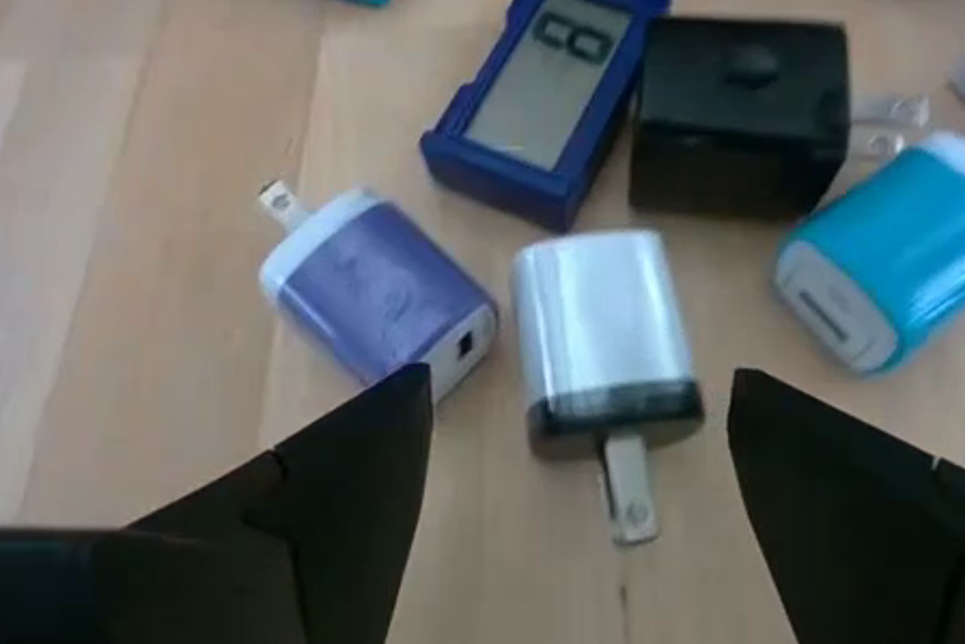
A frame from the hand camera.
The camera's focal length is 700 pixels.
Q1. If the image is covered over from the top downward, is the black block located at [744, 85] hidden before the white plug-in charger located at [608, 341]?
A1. yes

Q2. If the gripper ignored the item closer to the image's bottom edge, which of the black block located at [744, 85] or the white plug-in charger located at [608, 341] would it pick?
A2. the black block

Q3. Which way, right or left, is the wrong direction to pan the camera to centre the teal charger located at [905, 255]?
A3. left

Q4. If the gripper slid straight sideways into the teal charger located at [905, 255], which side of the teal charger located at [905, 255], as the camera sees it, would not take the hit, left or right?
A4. right

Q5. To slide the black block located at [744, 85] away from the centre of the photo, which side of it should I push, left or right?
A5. left

